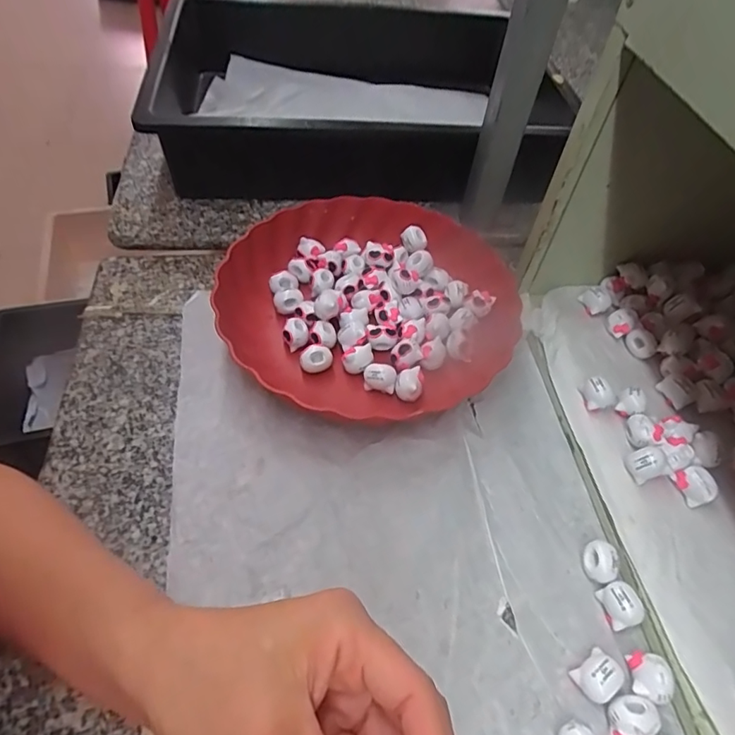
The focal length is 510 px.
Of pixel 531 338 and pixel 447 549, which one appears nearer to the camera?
pixel 447 549

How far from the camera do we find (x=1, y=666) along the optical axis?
0.283 meters

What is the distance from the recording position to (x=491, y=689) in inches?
11.60

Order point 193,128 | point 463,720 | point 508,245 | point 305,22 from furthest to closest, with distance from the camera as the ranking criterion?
point 305,22 > point 508,245 > point 193,128 > point 463,720

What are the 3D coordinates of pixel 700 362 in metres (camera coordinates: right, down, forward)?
(0.268, -0.004, 0.411)

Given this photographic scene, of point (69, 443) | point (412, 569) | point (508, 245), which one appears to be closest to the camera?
point (412, 569)

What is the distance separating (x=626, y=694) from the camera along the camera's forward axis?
0.946ft

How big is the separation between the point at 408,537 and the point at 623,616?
13.8 cm

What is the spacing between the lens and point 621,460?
373 millimetres

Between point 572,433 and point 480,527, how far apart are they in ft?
0.363

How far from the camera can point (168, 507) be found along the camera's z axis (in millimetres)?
345

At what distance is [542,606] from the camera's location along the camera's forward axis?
324mm

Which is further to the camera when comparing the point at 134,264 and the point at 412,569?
the point at 134,264

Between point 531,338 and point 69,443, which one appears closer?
point 69,443

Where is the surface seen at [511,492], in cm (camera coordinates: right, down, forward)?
(10.3, 9.0, 36.8)

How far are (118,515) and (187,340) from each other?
154 mm

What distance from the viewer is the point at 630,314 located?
0.442 m

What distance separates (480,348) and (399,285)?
0.292 ft

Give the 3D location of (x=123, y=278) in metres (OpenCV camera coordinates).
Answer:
(-0.227, -0.083, 0.474)

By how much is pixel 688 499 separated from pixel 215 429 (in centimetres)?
34.1

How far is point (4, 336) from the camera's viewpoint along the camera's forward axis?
1.220 meters

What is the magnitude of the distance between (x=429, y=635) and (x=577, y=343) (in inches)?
10.25

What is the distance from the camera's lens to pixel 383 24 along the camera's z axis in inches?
26.21
